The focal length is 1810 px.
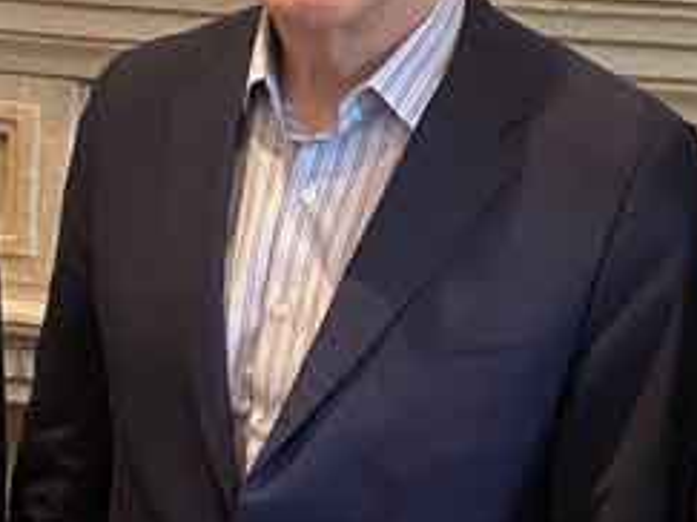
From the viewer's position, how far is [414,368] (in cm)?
162

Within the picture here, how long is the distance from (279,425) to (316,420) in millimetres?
34

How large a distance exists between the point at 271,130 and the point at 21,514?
51cm

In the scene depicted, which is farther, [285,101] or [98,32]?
[98,32]

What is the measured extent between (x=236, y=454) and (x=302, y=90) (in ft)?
1.15

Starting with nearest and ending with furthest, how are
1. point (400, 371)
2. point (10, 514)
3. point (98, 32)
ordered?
point (400, 371) < point (10, 514) < point (98, 32)

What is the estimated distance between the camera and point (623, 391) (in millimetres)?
1642

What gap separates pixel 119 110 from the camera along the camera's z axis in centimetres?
184

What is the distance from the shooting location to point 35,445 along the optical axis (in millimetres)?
1917

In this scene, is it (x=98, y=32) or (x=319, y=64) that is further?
(x=98, y=32)

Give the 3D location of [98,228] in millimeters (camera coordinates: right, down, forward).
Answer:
(-248, -33, 1800)

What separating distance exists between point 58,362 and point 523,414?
530 mm

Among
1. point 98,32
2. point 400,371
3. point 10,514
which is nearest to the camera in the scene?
point 400,371

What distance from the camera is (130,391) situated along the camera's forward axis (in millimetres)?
1734

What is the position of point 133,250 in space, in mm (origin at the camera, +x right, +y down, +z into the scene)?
(-207, -10, 1741)

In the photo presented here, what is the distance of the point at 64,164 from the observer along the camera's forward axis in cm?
274

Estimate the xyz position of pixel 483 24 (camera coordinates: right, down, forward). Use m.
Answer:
(0.13, -0.23, 1.72)

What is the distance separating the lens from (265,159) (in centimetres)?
174

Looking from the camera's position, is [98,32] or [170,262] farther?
[98,32]

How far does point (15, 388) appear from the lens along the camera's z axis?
110 inches

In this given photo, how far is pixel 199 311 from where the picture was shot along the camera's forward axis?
1676 mm

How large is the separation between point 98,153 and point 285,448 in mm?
407

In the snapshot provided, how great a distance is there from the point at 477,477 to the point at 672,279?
25 cm
